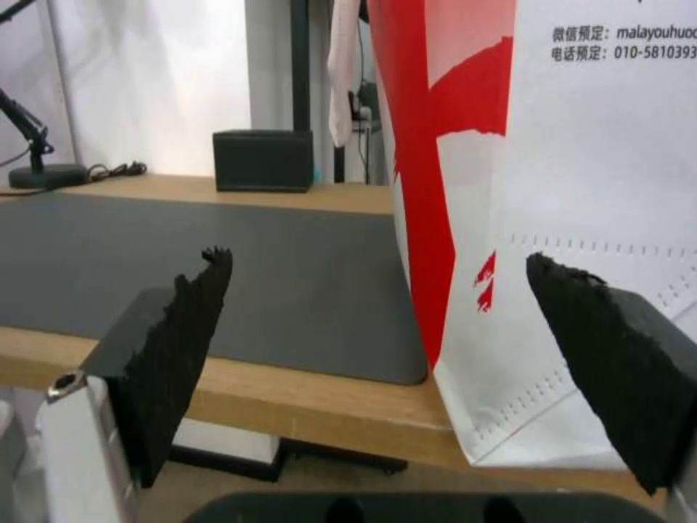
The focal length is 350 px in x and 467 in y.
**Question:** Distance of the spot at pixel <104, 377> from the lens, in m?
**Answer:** 0.074 metres

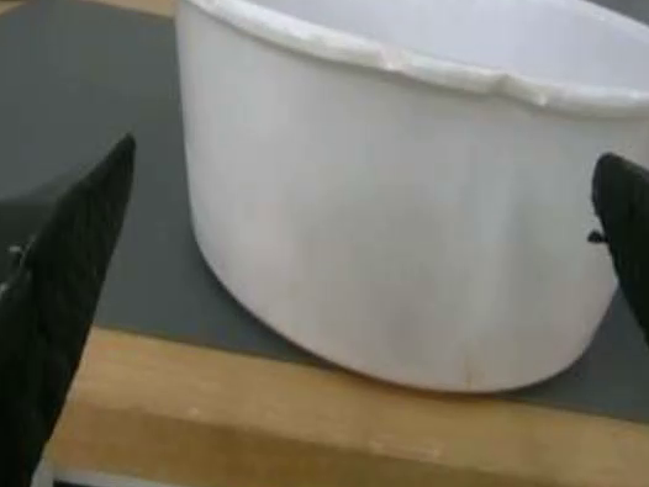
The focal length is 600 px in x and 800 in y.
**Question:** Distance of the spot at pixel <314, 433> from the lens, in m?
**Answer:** 0.215 metres

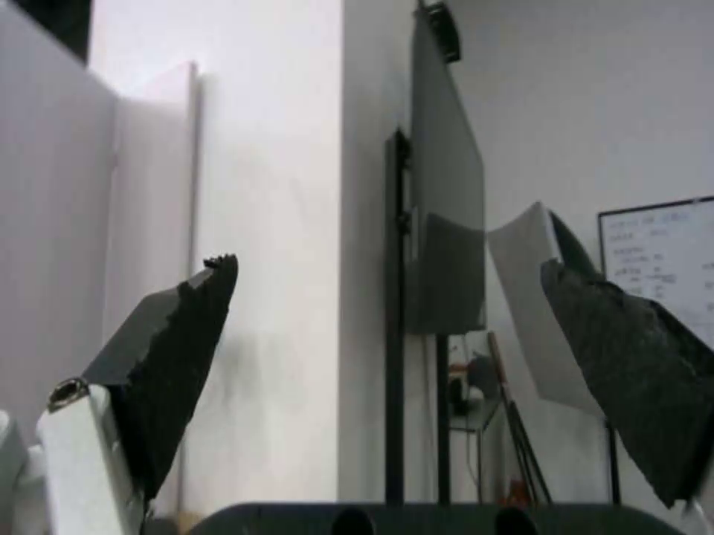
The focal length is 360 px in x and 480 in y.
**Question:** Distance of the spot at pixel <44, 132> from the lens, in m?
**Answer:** 1.098 metres

